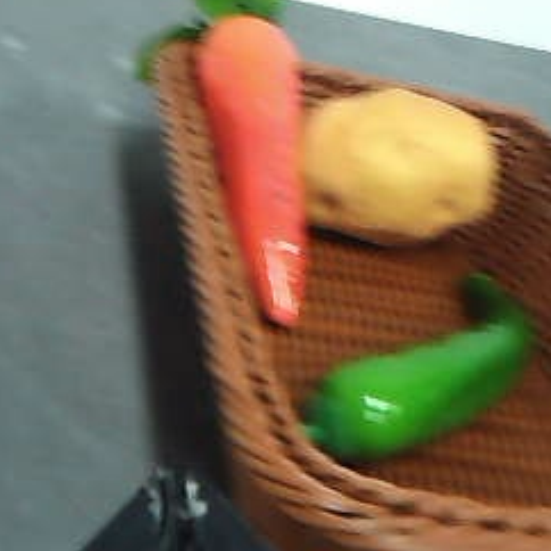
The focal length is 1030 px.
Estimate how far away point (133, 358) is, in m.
0.35
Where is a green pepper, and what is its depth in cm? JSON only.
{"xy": [426, 392], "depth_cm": 31.4}
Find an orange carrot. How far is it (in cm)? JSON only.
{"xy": [256, 160], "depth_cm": 39.1}
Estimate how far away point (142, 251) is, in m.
0.41
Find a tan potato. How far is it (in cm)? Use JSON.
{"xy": [404, 162], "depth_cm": 41.2}
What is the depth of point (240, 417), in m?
0.25
